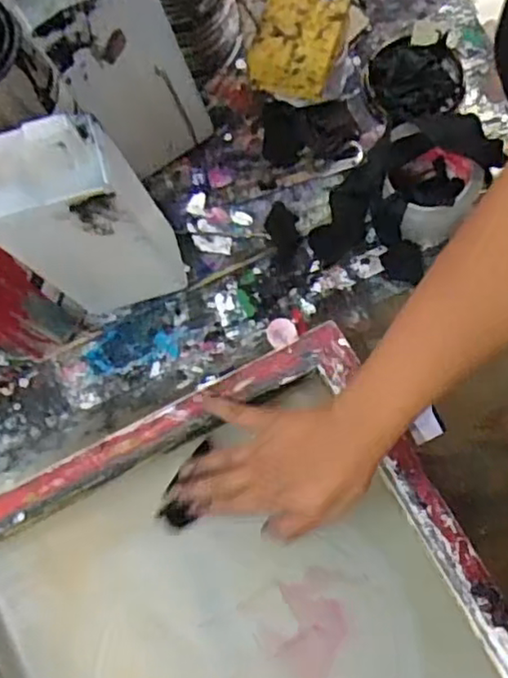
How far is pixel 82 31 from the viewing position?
19.98 inches

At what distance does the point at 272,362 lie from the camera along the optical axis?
22.59 inches

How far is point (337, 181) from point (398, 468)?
0.281 metres

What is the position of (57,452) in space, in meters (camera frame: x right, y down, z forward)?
(-0.172, 0.108, 0.625)

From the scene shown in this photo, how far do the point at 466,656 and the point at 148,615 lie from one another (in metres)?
0.265

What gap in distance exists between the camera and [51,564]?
1.840 feet

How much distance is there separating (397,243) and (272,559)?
311 mm

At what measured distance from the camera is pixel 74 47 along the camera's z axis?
1.692ft

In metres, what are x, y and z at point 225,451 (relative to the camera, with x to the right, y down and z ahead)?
(-0.020, 0.098, 0.558)

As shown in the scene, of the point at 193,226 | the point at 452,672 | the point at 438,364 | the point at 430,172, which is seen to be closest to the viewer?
the point at 438,364

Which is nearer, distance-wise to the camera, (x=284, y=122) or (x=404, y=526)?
(x=404, y=526)

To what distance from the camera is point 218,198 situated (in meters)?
0.647

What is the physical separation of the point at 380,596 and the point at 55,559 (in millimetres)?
273

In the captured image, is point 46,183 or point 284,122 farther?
point 284,122

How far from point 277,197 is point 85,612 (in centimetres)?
40.3

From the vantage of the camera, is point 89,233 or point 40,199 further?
point 89,233

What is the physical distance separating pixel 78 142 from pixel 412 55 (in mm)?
377

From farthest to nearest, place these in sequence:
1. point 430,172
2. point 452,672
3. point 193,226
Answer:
point 193,226 → point 430,172 → point 452,672

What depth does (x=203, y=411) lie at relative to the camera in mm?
563

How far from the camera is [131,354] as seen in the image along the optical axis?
2.092 ft

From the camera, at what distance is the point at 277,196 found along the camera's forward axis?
0.637 m

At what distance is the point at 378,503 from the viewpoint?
0.547 meters

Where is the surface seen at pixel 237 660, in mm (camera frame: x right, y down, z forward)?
(-11, 267, 525)
